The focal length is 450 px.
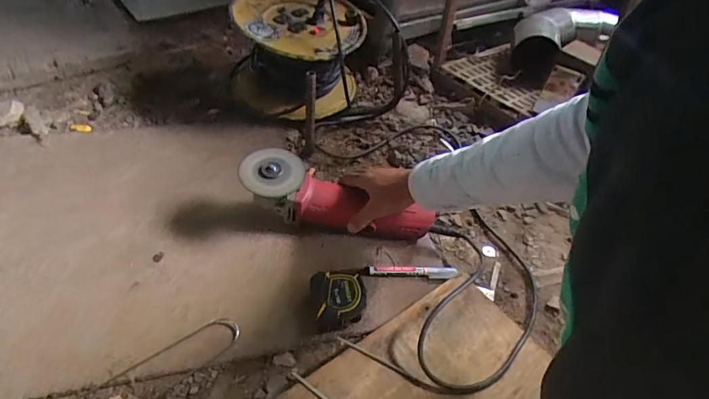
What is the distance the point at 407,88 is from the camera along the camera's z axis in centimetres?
101.5

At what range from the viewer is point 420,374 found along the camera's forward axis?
0.541 metres

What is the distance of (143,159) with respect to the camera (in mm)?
755

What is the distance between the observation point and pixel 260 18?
0.859 meters

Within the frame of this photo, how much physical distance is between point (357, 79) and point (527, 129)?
582 millimetres

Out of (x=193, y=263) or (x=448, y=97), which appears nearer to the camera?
(x=193, y=263)

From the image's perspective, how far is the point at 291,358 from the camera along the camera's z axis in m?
0.574

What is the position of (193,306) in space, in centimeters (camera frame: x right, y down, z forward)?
(-21.5, 14.3, 59.7)

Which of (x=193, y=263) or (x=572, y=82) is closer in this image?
(x=193, y=263)

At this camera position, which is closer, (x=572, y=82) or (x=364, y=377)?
(x=364, y=377)

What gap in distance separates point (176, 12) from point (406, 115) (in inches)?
18.91

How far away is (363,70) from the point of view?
3.474ft

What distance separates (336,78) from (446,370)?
1.979 ft

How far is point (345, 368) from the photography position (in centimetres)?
53.6

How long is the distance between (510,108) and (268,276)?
0.658 metres

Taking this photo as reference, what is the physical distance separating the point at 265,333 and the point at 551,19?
1007mm

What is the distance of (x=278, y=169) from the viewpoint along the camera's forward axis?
25.71 inches

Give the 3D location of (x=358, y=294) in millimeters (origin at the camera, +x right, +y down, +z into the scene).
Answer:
(6, 125, 592)

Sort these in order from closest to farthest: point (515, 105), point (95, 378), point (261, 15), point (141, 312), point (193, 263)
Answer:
point (95, 378)
point (141, 312)
point (193, 263)
point (261, 15)
point (515, 105)

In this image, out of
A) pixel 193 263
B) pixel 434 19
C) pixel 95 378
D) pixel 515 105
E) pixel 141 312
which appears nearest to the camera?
pixel 95 378

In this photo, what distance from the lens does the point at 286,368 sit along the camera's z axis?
22.24 inches

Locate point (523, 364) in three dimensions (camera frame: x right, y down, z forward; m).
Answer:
(0.213, 0.208, 0.567)

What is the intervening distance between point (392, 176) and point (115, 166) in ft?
1.534
